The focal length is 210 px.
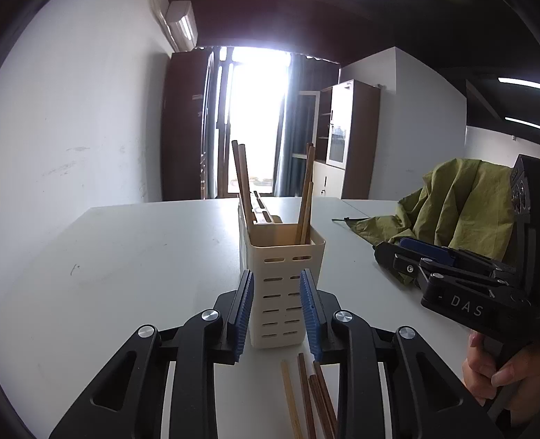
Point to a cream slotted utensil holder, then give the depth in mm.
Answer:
(279,273), 204 mm

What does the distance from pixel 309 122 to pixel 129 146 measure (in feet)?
8.387

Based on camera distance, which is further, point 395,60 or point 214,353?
point 395,60

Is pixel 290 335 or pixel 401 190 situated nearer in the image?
pixel 290 335

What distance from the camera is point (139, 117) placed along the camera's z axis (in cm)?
126.8

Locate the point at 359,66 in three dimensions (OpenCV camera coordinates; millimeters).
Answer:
(1237, -2168, 2228)

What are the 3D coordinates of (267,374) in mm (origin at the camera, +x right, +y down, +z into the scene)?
(-5, 194, 216)

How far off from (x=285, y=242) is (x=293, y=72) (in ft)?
10.967

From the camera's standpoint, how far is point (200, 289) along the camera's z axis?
0.364 metres

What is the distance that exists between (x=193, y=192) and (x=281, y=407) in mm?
2264

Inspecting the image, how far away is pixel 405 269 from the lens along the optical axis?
0.397 ft

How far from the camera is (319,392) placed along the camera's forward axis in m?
0.187

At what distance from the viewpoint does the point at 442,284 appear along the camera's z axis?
0.077 metres

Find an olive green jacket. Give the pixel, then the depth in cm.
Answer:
(456, 207), 40.3 cm

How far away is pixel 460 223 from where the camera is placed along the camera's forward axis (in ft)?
1.193

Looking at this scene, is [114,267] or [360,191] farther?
[360,191]

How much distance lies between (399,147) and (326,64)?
76.06 inches

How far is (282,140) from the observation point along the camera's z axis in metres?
3.079

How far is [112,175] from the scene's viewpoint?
3.226 ft
